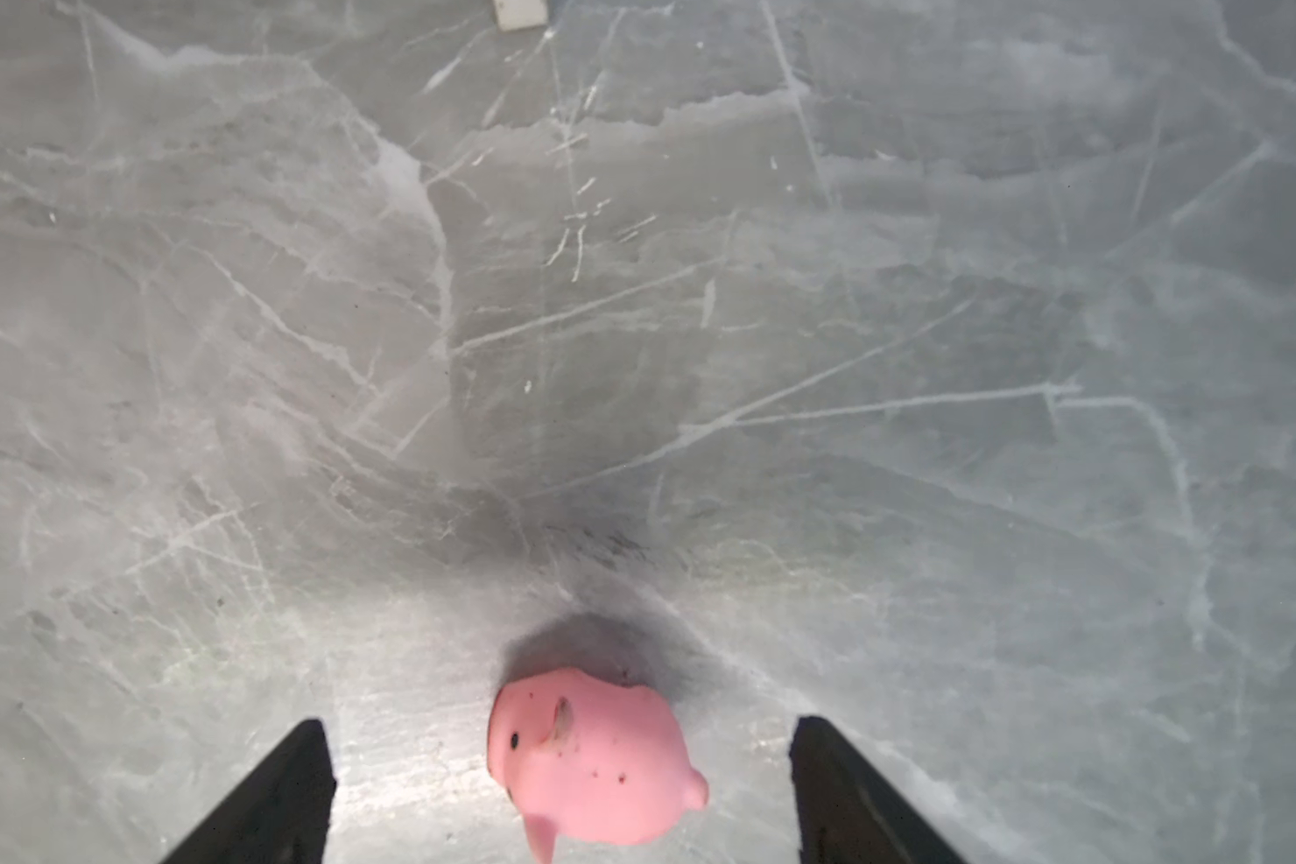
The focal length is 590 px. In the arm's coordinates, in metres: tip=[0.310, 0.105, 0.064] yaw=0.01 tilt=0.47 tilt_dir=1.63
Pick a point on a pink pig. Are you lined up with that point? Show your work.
Pink pig: at (590, 765)
Where the gripper would land: (572, 631)
Gap right in the image ≈ 0.005 m
Gap up in the image ≈ -0.019 m
Image right, in the arm's axes = (cos(yaw), sin(yaw)) = (cos(0.01), sin(0.01)) = (1.000, 0.010)
Image up, in the arm's axes = (-sin(yaw), cos(yaw)) = (-0.010, 1.000)
Move = gap right × image right + gap up × image up = 0.005 × (1.000, 0.010) + (-0.019) × (-0.010, 1.000) = (0.005, -0.019) m
Target = tip + move = (0.310, 0.105) + (0.005, -0.019) = (0.315, 0.086) m
Length of the move = √(0.005² + (-0.019)²) = 0.01965 m
Lined up (within 0.02 m)? 0.01965 < 0.02, so yes
